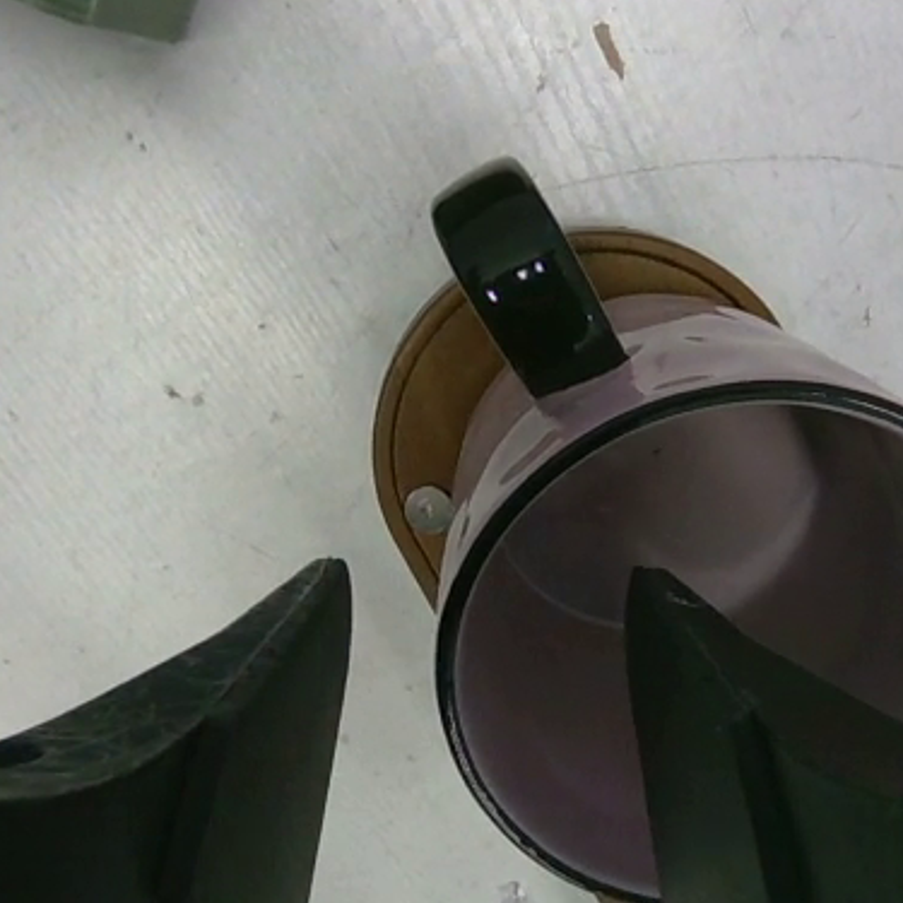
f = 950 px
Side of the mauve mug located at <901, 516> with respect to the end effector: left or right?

Right!

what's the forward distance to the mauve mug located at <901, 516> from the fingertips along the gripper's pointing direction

1.8 centimeters or so.

